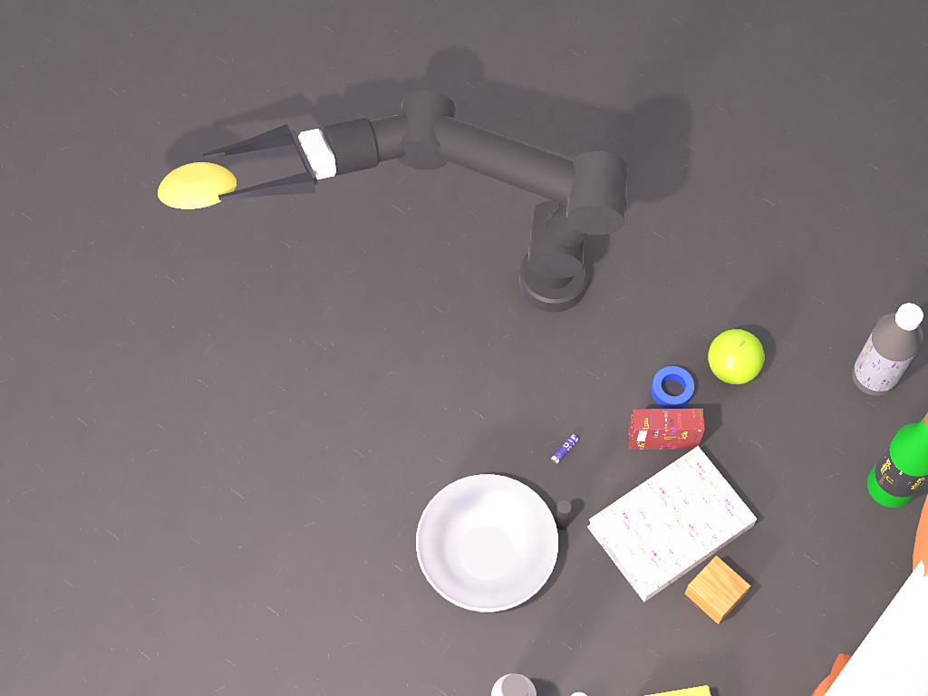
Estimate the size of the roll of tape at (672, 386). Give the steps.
Actual size ≈ 5.7 cm
Opposite edges: (672, 366), (672, 408)
Apparent size = 408 − 366 = 42 px
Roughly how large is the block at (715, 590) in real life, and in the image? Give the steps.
Actual size ≈ 5.9 cm
Opposite edges: (701, 607), (733, 571)
Apparent size = √((733 − 701)² + (607 − 571)²) = 48 px
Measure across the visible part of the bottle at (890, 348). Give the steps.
Actual size ≈ 5.8 cm
Opposite edges: (869, 336), (911, 360)
Apparent size = √((911 − 869)² + (360 − 336)²) = 48 px
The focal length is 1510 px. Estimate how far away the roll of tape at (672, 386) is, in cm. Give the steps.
Depth = focal length × actual size ÷ apparent size = 1510 × 5.7 ÷ 42 = 204.9 cm
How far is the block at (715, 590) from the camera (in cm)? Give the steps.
Depth = focal length × actual size ÷ apparent size = 1510 × 5.9 ÷ 48 = 185.6 cm
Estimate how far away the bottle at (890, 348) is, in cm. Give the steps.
Depth = focal length × actual size ÷ apparent size = 1510 × 5.8 ÷ 48 = 182.5 cm
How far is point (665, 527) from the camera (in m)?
1.867
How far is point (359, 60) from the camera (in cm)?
220.0
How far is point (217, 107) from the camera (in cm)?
216.8
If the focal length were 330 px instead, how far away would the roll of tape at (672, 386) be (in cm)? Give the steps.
Depth = focal length × actual size ÷ apparent size = 330 × 5.7 ÷ 42 = 44.8 cm
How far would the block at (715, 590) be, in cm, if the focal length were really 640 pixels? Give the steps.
Depth = focal length × actual size ÷ apparent size = 640 × 5.9 ÷ 48 = 78.7 cm
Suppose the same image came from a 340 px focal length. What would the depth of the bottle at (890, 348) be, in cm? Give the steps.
Depth = focal length × actual size ÷ apparent size = 340 × 5.8 ÷ 48 = 41.1 cm
